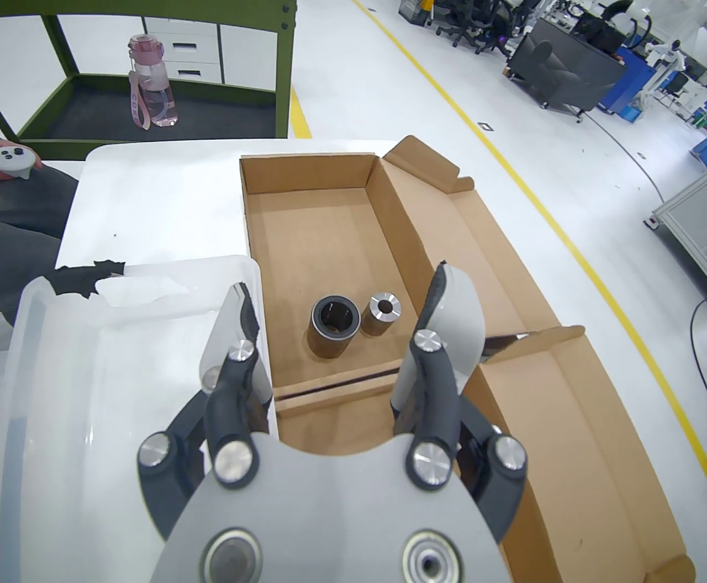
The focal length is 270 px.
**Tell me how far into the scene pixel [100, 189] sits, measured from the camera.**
About 381 millimeters.

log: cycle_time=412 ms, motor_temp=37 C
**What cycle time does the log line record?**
The log line records a cycle time of 412 ms.

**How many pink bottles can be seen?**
There is one pink bottle.

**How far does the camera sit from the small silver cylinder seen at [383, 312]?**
About 305 millimeters.

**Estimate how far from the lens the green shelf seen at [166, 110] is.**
About 724 millimeters.

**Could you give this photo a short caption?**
Robot gripper above an open cardboard box

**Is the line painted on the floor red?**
No, the line on the floor is yellow.

